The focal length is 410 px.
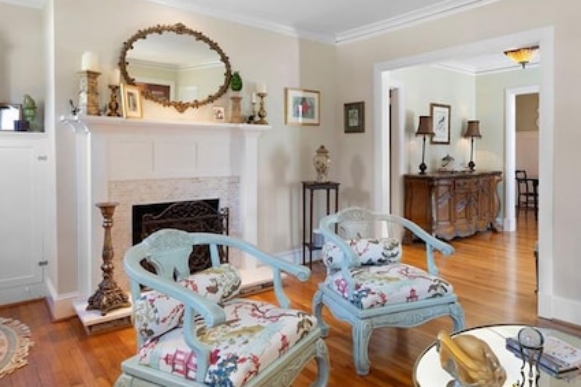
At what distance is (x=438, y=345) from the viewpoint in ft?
5.65

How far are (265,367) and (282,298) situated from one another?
21.2 inches

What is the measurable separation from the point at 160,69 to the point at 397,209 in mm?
3502

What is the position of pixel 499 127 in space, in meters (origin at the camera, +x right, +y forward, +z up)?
(3.25, 6.18, 1.02)

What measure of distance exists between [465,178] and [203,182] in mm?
3591

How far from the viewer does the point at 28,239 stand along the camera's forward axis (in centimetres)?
352

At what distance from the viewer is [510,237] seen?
5746mm

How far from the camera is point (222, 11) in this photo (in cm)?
374

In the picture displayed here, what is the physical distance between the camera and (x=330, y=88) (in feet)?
15.3

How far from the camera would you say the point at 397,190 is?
18.0ft

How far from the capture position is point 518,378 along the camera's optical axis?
61.8 inches

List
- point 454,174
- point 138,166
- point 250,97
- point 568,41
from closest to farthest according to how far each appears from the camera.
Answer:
point 568,41, point 138,166, point 250,97, point 454,174

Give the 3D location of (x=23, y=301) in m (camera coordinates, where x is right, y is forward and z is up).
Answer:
(-2.15, 3.56, -0.86)

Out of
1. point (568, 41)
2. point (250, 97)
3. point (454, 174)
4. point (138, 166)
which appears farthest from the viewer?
point (454, 174)

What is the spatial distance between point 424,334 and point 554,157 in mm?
1583

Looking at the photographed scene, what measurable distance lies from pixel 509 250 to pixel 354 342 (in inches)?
137

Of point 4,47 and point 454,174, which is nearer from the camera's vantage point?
point 4,47

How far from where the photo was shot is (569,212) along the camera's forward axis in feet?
9.48

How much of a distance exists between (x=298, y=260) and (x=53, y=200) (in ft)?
7.89

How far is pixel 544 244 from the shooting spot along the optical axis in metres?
3.04

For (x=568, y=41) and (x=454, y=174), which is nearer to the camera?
(x=568, y=41)

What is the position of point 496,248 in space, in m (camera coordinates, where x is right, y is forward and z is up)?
(2.60, 5.14, -0.68)

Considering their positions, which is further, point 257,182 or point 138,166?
point 257,182
